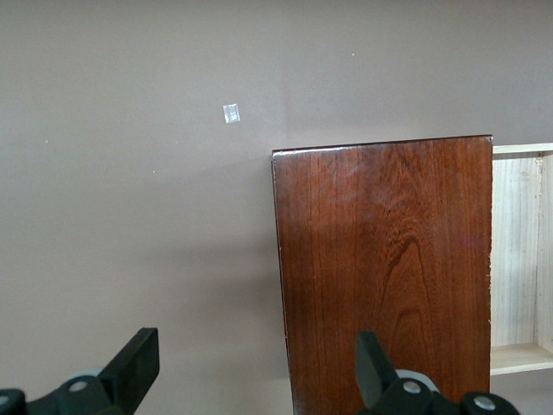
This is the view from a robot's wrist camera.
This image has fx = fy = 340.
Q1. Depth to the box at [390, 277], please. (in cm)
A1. 40.0 cm

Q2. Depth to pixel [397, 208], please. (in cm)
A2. 38.9 cm

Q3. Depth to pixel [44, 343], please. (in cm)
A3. 60.6 cm

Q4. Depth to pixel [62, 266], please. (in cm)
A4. 58.8 cm

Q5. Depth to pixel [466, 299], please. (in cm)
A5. 40.9 cm

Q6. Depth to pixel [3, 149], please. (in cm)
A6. 55.6 cm

